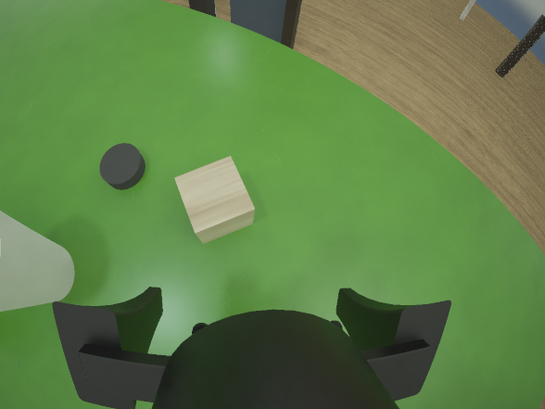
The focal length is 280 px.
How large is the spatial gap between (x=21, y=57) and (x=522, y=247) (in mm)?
800

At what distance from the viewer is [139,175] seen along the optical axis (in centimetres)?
23.1

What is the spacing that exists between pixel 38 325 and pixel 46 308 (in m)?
0.02

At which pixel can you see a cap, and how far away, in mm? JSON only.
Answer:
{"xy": [122, 166], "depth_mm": 223}

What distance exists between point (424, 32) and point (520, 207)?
5.014ft

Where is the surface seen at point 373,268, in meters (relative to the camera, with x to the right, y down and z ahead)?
(0.092, 0.056, 0.235)

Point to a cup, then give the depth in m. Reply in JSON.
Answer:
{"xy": [18, 266], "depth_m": 0.120}

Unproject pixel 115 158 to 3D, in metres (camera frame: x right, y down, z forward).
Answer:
(-0.143, -0.044, 0.224)

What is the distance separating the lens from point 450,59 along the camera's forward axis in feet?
5.66

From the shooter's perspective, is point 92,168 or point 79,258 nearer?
point 79,258

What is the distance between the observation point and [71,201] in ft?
0.73

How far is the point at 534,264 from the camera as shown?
25.9 cm

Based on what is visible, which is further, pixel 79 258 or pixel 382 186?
pixel 382 186

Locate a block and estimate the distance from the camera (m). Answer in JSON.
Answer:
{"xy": [216, 199], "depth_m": 0.192}

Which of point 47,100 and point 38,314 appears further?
point 47,100

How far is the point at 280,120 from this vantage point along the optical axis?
271mm

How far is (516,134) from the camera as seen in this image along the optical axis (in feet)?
5.25

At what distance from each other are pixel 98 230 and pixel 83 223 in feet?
0.06

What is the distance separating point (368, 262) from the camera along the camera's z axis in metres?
0.24

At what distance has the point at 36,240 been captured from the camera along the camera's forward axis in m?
0.15
